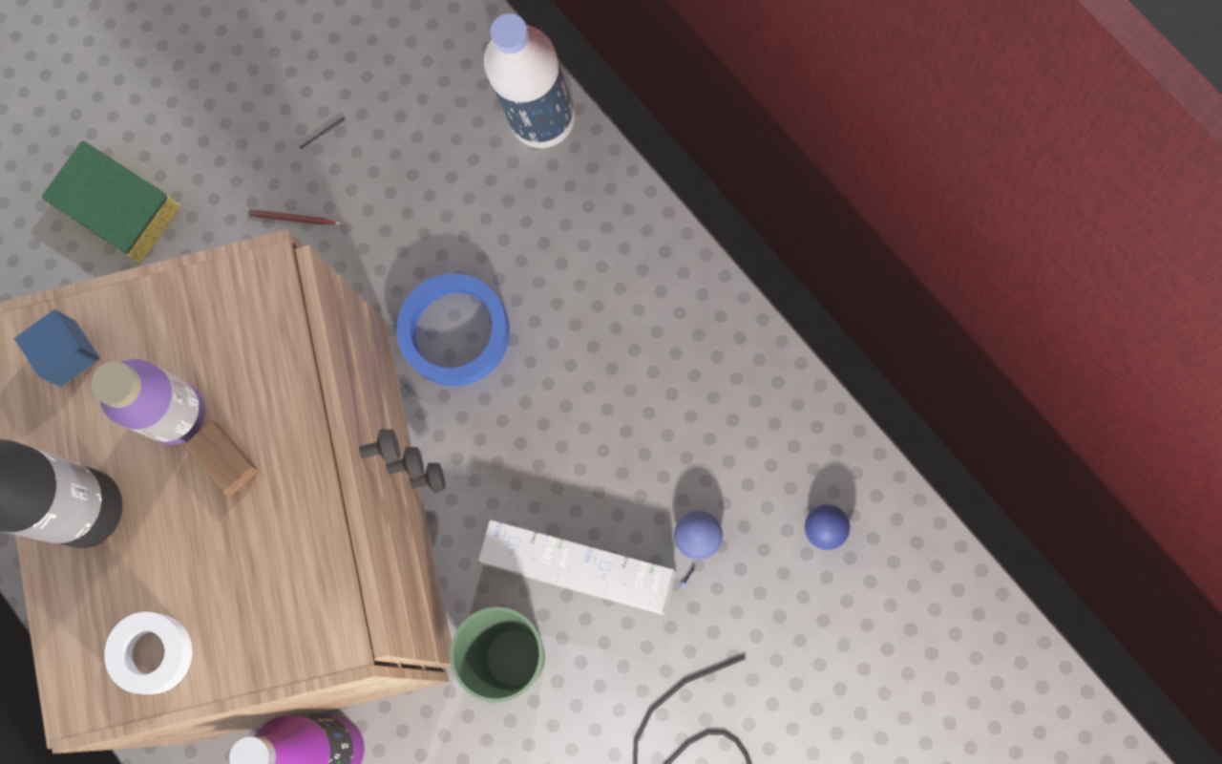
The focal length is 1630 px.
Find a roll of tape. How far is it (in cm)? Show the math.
Location: (126, 643)
Edge pixels: (105, 653), (191, 653)
Apparent size = 191 - 105 = 86 px
Real size ~ 6.3 cm
Distance from the camera = focal length * real size / apparent size = 1630 * 6.3 / 86 = 119.4 cm
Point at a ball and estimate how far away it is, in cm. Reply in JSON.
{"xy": [827, 527], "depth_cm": 139.5}
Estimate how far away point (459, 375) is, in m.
1.469
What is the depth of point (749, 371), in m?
1.468
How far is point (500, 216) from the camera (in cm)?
152.0
